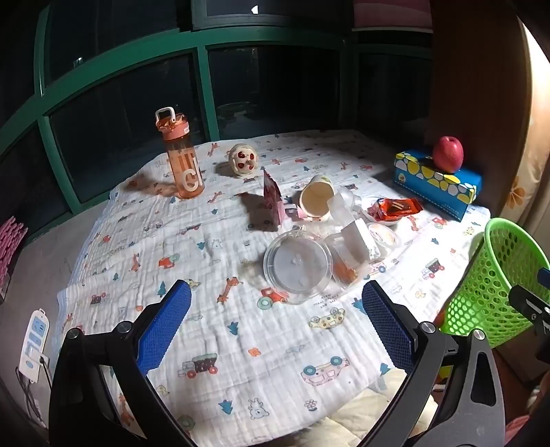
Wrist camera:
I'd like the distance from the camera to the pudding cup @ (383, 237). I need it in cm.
31.5

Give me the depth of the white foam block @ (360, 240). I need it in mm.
275

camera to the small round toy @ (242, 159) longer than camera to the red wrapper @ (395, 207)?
Yes

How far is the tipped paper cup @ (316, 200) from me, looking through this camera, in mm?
404

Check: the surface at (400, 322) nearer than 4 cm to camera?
No

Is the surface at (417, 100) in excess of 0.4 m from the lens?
Yes

